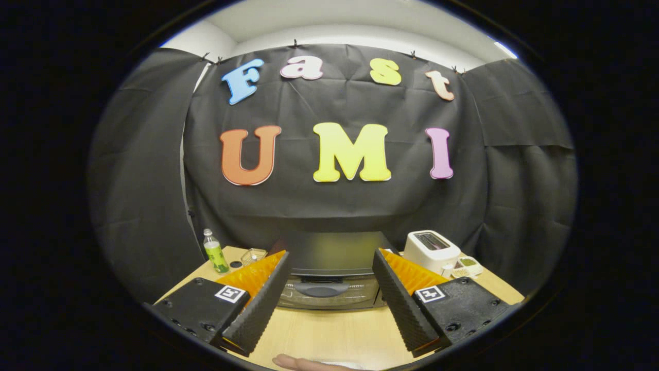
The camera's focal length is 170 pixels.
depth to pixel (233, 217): 26.1 inches
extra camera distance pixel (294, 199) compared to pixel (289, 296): 15.0 inches
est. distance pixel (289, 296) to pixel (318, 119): 30.2 inches
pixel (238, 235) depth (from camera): 26.4 inches
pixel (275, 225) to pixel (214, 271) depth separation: 9.9 inches
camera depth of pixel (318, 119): 27.4 inches
